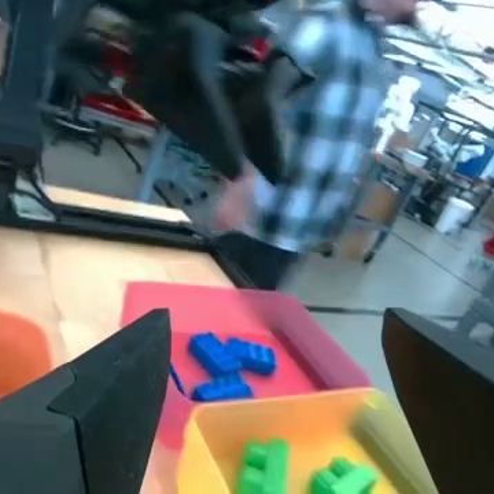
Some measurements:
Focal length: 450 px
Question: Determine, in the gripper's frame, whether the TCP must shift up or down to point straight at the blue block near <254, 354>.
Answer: Down.

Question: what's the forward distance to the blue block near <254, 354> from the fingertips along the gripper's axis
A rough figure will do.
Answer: About 0.36m.

